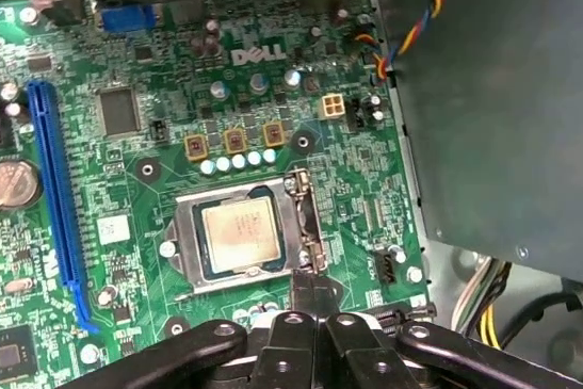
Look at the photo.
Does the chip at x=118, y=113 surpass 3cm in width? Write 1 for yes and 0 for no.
0

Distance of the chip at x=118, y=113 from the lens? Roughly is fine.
Seen from the camera, the chip at x=118, y=113 lies at a depth of 20cm.

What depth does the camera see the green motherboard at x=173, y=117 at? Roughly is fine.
The distance between the lens and the green motherboard at x=173, y=117 is 20cm.

